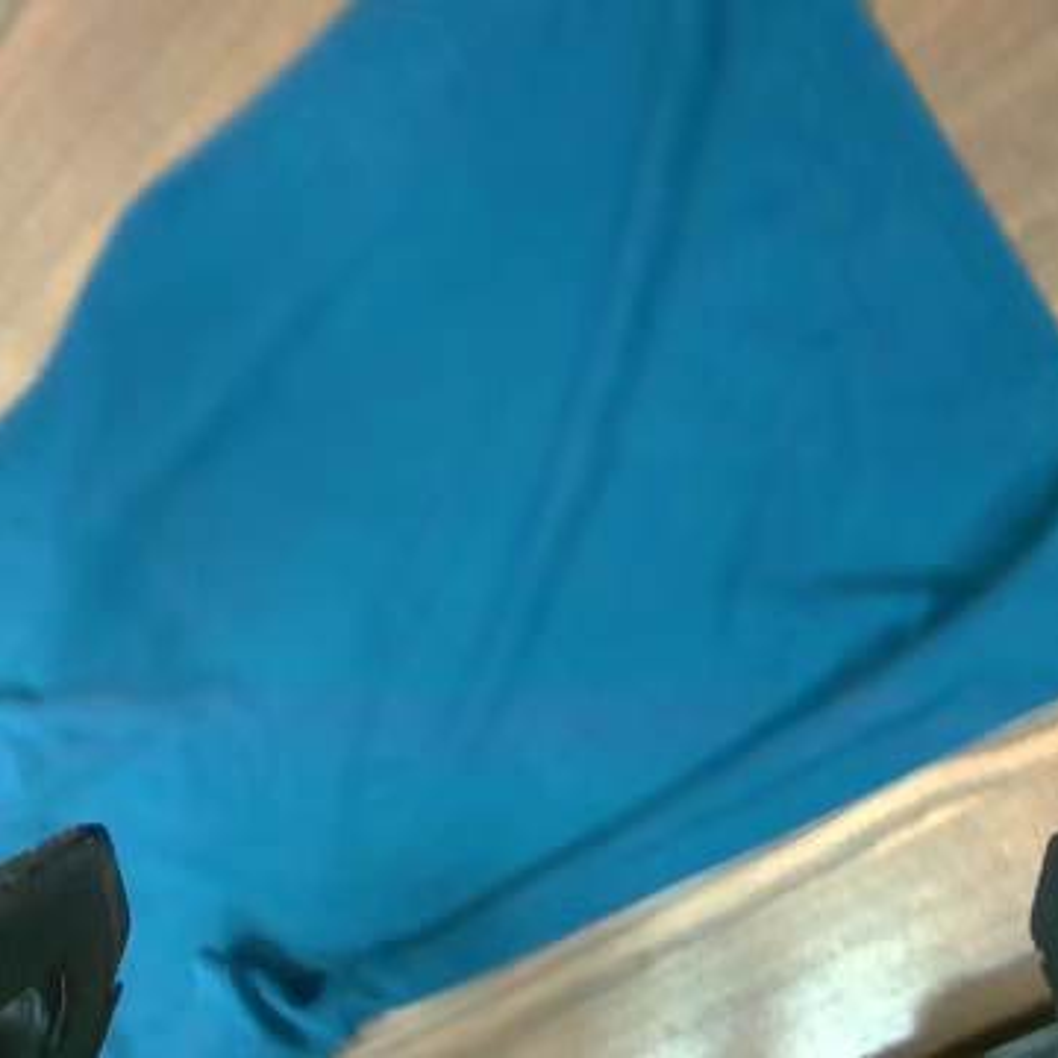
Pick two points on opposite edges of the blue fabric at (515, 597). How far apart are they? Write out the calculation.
Actual size ≈ 45.1 cm
Endpoints: (276, 87), (652, 888)
Size in pixels = √((652 - 276)² + (888 - 87)²) = 885 px
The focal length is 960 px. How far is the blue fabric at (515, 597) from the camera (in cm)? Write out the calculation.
Distance = focal length × actual size / size in pixels = 960 × 45.1 / 885 = 48.9 cm
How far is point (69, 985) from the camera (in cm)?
8.4
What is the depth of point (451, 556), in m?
0.478
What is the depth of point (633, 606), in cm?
44.2
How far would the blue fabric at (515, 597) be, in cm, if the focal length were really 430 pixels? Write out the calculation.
Distance = focal length × actual size / size in pixels = 430 × 45.1 / 885 = 21.9 cm
